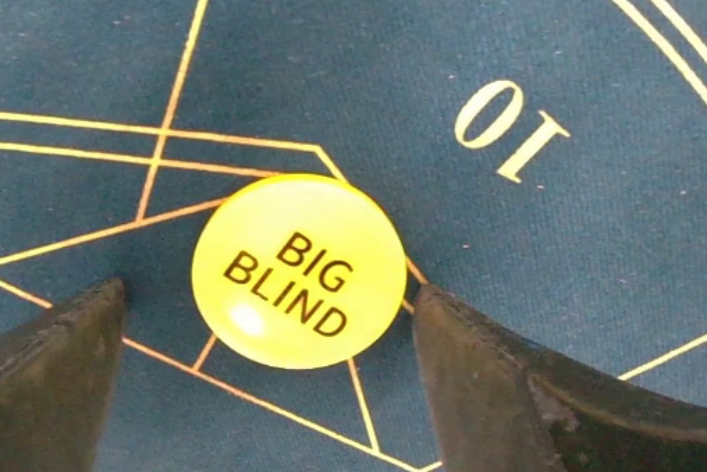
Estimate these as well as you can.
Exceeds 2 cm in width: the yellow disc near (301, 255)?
Yes.
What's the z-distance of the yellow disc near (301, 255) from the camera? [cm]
13.8
